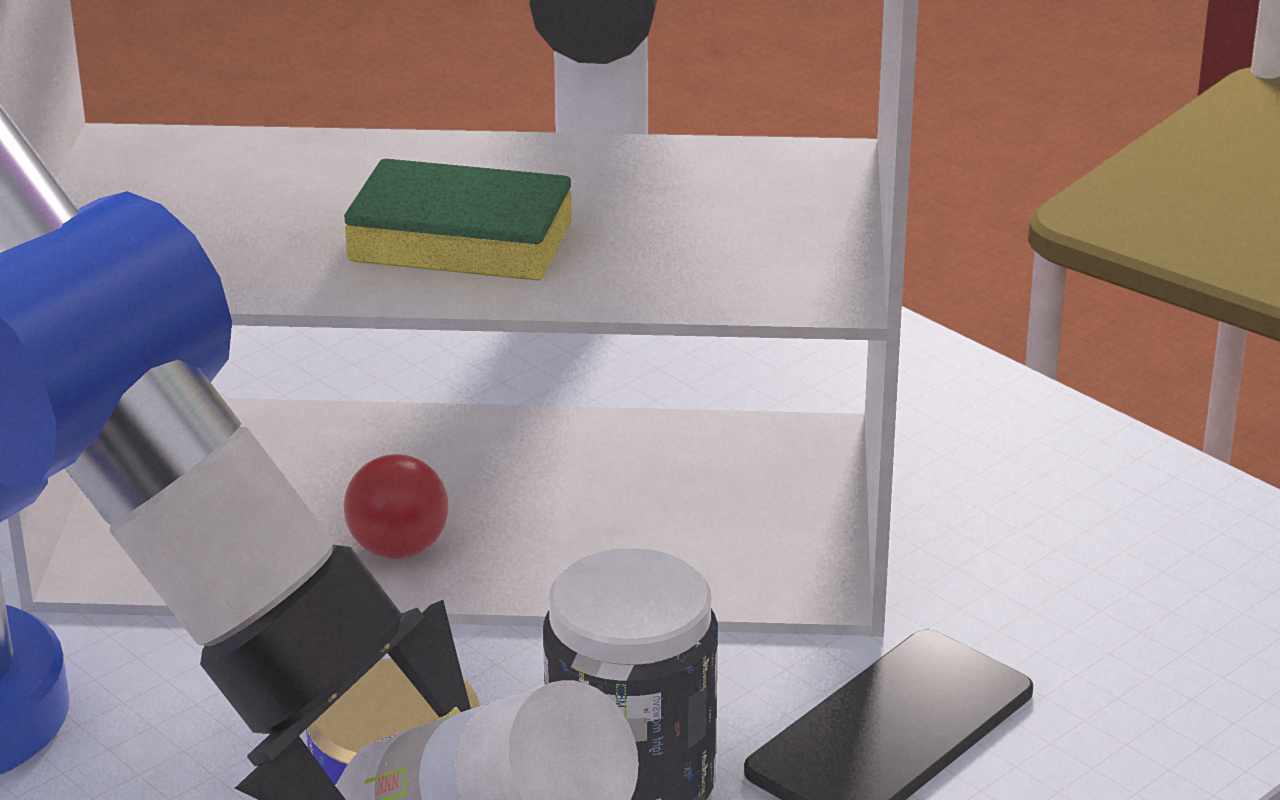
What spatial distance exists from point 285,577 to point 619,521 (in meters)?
0.429

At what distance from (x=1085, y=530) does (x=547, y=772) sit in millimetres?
546

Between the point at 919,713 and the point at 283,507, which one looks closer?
the point at 283,507

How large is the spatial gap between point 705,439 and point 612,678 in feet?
1.166

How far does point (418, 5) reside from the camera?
12.479 ft

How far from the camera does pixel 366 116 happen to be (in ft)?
11.477

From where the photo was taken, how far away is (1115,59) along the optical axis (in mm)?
3639

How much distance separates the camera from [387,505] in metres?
1.429

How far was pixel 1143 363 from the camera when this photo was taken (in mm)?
2960

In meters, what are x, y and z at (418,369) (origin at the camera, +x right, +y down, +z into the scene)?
(-0.136, -0.019, 1.648)

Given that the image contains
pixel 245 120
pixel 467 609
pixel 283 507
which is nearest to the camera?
pixel 283 507

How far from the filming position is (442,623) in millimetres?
1157

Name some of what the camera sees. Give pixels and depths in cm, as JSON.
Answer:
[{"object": "phone", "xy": [891, 724], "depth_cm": 133.9}, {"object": "jar", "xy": [643, 659], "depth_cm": 122.8}]

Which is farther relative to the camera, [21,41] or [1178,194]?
[1178,194]

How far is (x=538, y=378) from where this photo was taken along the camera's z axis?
5.374 ft

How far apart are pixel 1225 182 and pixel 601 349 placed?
85.9 cm

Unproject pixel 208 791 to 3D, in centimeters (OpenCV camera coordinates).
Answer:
(-21.0, 19.1, 131.0)

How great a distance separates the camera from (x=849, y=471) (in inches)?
60.50
